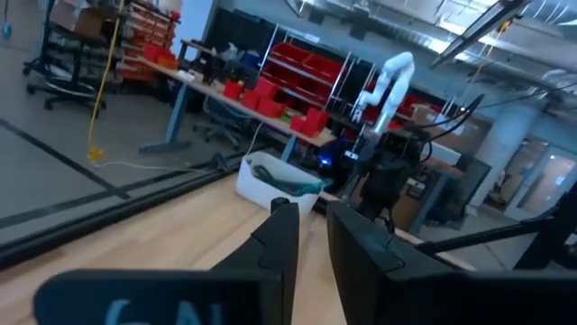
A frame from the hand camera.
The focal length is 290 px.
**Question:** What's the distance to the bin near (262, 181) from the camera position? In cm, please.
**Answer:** 69.8 cm

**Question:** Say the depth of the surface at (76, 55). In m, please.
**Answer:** 2.956 m

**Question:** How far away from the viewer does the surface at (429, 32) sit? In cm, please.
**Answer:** 413.4 cm

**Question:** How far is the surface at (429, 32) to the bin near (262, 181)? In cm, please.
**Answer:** 444.5 cm

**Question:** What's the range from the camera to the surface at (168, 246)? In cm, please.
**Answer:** 42.2 cm

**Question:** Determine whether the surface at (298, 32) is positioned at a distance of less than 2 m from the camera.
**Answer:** no

